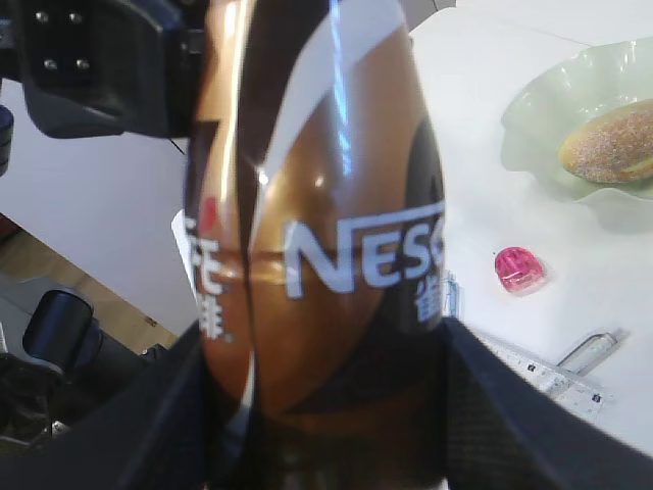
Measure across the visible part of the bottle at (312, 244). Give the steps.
Real size ≈ 4.8 cm
Edge pixels: (192, 245), (441, 244)
Size in the image = √((441 − 192)² + (245 − 244)²) = 249 px
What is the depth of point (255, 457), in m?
0.093
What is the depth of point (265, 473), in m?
0.093
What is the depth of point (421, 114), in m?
0.093
